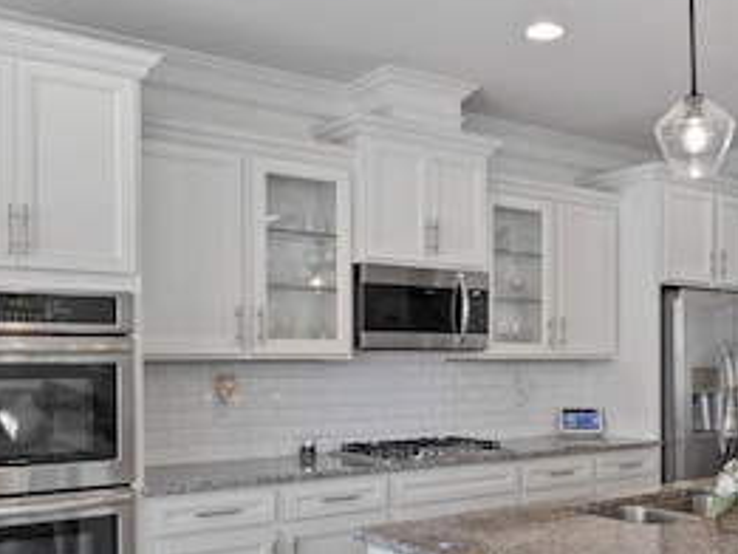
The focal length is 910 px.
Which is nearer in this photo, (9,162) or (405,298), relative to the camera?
(9,162)

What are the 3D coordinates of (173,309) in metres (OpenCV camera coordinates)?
(-0.77, 0.15, 3.83)

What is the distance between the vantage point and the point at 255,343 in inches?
156

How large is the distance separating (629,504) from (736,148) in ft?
11.9

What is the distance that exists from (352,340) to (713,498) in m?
2.20

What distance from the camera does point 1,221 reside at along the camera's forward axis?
3248 millimetres

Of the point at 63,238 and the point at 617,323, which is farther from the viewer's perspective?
the point at 617,323

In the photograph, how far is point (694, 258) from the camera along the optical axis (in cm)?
515

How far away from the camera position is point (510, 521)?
250cm

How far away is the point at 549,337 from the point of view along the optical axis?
491 cm

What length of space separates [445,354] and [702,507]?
1859 millimetres

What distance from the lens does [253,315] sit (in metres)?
3.97

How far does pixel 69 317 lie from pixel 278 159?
1217 mm

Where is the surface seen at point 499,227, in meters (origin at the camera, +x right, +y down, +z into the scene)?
(0.72, -0.26, 4.88)

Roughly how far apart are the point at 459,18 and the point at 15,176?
5.67 feet

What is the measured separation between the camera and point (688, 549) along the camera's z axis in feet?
6.82

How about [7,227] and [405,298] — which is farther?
[405,298]

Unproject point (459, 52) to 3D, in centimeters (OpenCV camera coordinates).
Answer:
(42, -97, 406)

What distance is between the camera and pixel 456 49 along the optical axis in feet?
13.2

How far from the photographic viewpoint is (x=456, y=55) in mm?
4100

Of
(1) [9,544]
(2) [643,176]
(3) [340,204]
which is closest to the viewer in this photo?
(1) [9,544]

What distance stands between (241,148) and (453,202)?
1.07 metres

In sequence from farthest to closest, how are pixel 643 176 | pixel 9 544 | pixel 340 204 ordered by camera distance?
pixel 643 176
pixel 340 204
pixel 9 544
